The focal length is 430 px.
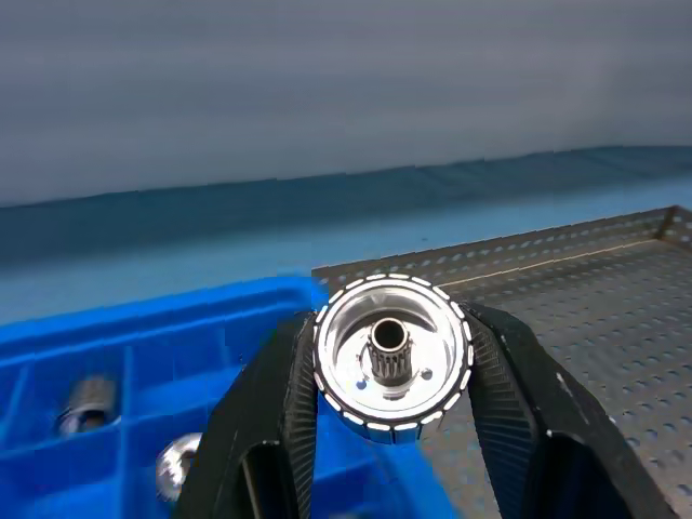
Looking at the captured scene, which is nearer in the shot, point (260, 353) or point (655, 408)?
point (260, 353)

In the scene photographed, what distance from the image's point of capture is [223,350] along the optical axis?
0.848 ft

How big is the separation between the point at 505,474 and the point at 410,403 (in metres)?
0.022

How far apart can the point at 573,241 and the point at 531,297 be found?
0.341ft

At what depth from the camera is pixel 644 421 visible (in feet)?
0.874

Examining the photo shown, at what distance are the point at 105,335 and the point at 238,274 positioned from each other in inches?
6.20

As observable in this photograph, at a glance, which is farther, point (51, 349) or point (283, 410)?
point (51, 349)

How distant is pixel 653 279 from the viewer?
0.402 metres

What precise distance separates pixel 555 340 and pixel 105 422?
1.004ft

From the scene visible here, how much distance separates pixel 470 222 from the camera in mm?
494

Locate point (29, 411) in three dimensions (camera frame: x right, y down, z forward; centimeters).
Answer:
(-16.2, 7.6, 21.4)

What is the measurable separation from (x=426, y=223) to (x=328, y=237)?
11.8 centimetres

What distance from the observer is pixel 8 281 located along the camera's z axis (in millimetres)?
363

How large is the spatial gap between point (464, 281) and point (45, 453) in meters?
0.322

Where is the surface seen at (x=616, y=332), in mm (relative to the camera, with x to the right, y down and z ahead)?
(214, 56, 335)

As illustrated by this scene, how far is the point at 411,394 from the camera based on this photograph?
0.090 meters

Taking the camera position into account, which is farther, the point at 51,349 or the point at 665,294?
the point at 665,294

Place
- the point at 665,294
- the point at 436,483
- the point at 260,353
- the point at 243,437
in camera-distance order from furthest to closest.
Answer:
the point at 665,294 > the point at 436,483 > the point at 260,353 > the point at 243,437

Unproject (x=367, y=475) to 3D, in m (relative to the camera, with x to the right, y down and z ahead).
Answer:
(0.009, 0.094, 0.187)

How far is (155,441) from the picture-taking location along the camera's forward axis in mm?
204

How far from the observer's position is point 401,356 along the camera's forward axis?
88 millimetres

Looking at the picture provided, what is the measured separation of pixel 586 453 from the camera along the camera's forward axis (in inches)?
2.38

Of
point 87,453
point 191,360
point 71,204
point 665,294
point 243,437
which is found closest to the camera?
point 243,437
